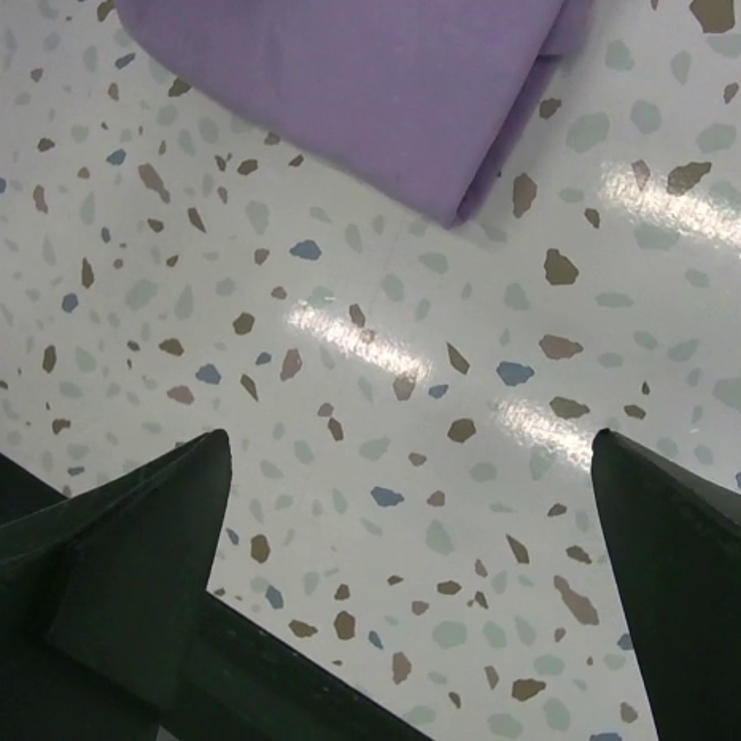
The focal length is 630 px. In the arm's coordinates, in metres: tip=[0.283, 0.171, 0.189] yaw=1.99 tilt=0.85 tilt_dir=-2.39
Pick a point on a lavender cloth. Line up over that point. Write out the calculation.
Lavender cloth: pixel (411, 80)
Going straight down, the gripper lands at: (535, 376)
Error right in the picture ≈ -0.056 m
Error up in the picture ≈ 0.142 m
Picture right, in the arm's axes = (cos(yaw), sin(yaw)) = (cos(1.99), sin(1.99)) = (-0.407, 0.913)
Picture up, in the arm's axes = (-sin(yaw), cos(yaw)) = (-0.913, -0.407)
Move = error right × picture right + error up × picture up = -0.056 × (-0.407, 0.913) + 0.142 × (-0.913, -0.407) = (-0.107, -0.109) m
New position = tip + move = (0.283, 0.171) + (-0.107, -0.109) = (0.176, 0.062) m
Distance to move = √((-0.107)² + (-0.109)²) = 0.153 m
Lined up already (within 0.02 m)? 0.153 ≥ 0.02, so no
